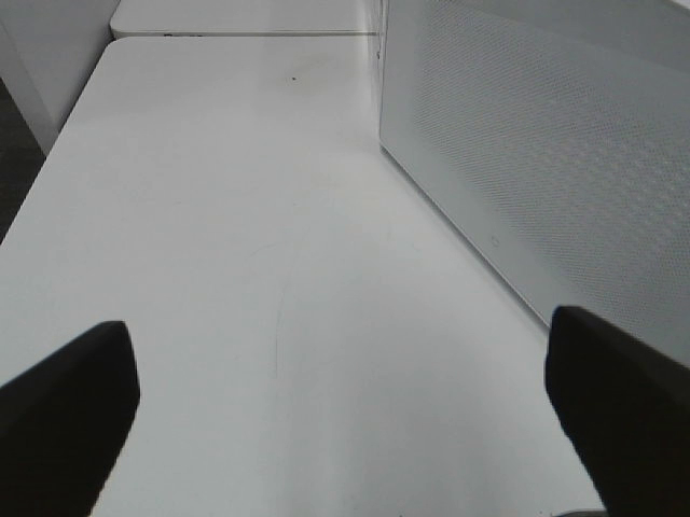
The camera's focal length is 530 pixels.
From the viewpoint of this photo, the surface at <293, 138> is 569 mm away.
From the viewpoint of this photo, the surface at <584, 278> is 344 mm away.
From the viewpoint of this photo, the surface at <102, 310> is 428 mm away.
